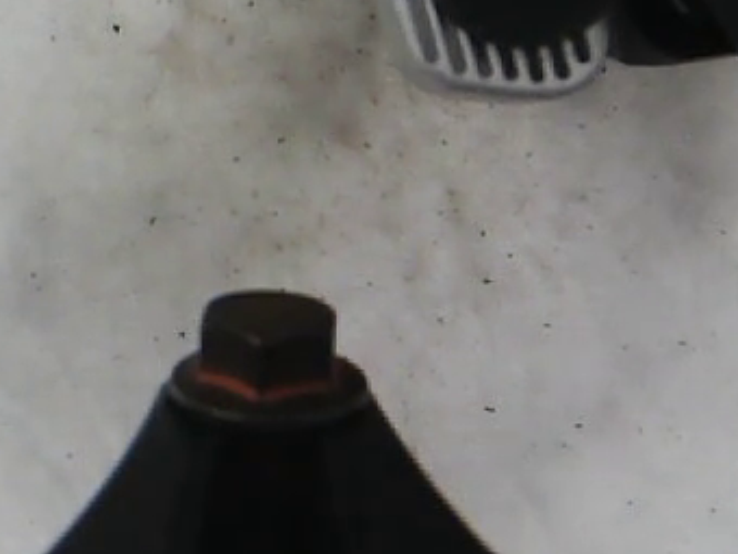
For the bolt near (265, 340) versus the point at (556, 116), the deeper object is the point at (556, 116).
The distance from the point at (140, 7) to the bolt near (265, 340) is 16.5 cm.
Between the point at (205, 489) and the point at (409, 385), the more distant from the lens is the point at (409, 385).
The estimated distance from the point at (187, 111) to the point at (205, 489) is 16.6 cm.
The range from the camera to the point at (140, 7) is 24.7 cm.
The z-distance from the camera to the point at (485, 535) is 25.4 cm.
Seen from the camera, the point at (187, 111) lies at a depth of 24.7 cm.
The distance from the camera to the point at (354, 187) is 25.3 cm.
